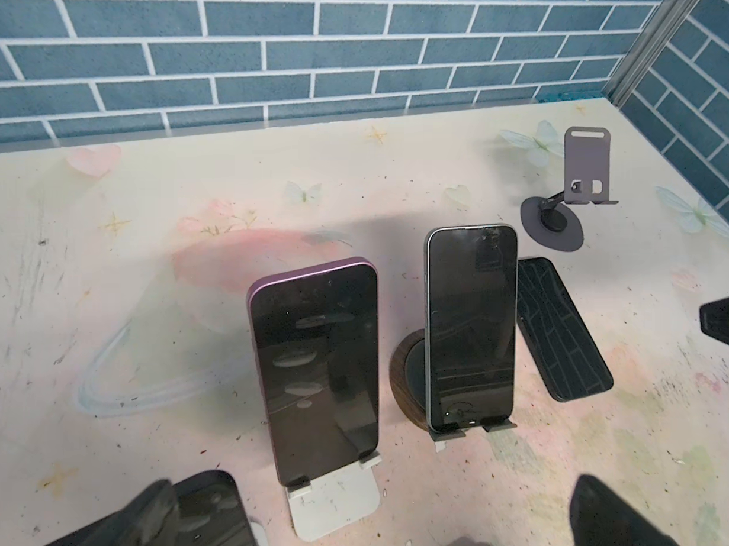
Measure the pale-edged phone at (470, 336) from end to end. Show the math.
True size ~ 14.3 cm
Edges: (470, 226), (471, 426)
Size in the image = sqrt((471 - 470)**2 + (426 - 226)**2) = 200 px
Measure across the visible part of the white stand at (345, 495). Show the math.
True size ~ 6.4 cm
Edges: (292, 519), (375, 482)
Size in the image = sqrt((375 - 292)**2 + (519 - 482)**2) = 91 px
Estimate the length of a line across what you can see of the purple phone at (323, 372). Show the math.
True size ~ 6.9 cm
Edges: (260, 382), (377, 364)
Size in the image = sqrt((377 - 260)**2 + (382 - 364)**2) = 118 px
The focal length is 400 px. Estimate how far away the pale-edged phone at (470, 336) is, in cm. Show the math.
Depth = focal length * true size / size in the image = 400 * 14.3 / 200 = 28.6 cm
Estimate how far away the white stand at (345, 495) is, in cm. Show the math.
Depth = focal length * true size / size in the image = 400 * 6.4 / 91 = 28.1 cm
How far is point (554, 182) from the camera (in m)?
0.55
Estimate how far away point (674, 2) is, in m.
0.59
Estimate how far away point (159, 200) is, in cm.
41.8
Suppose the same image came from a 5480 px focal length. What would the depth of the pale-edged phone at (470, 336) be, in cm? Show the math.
Depth = focal length * true size / size in the image = 5480 * 14.3 / 200 = 391.8 cm
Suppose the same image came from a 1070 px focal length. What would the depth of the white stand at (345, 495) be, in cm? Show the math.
Depth = focal length * true size / size in the image = 1070 * 6.4 / 91 = 75.3 cm
